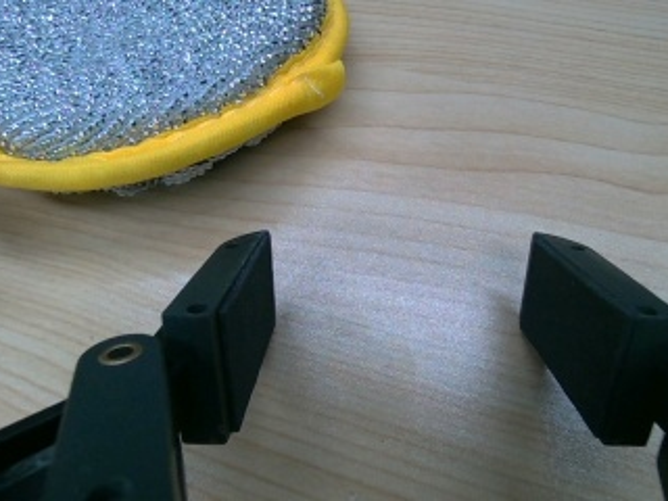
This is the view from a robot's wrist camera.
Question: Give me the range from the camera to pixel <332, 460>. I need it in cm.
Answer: About 10 cm.

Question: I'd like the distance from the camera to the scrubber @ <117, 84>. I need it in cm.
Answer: Close to 11 cm.

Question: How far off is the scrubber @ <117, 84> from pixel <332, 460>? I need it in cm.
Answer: About 10 cm, straight-line.

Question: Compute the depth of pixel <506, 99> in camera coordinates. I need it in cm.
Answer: Somewhere near 14 cm.

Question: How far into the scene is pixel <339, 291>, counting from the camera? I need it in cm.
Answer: I'd say 12 cm.

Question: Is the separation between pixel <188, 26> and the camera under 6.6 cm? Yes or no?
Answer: no

